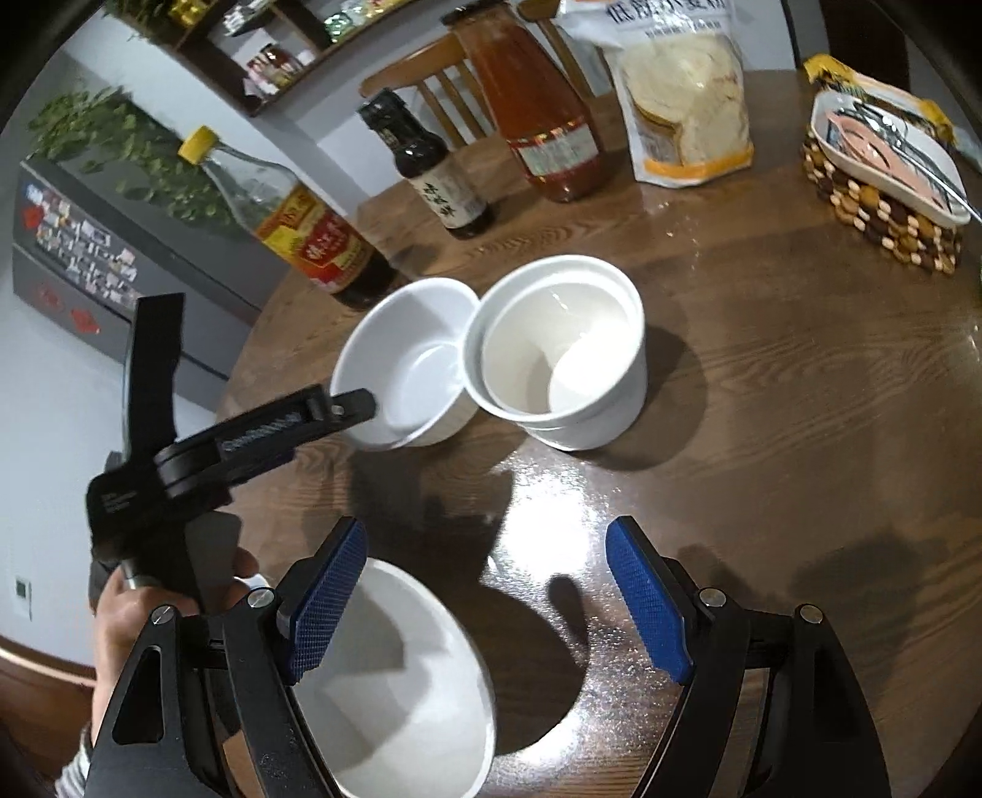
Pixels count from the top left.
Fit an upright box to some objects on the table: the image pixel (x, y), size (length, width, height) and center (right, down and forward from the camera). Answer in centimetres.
1. white ceramic cup: [555, 350], [8.5, 8.3, 6.4], [3.8, -1.8, 18.3] cm

